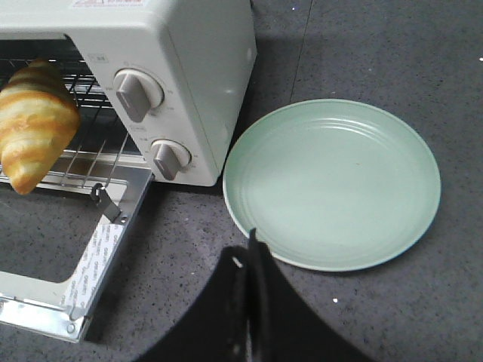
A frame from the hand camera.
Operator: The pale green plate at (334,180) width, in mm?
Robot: 192
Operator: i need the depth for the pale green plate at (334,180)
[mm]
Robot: 370
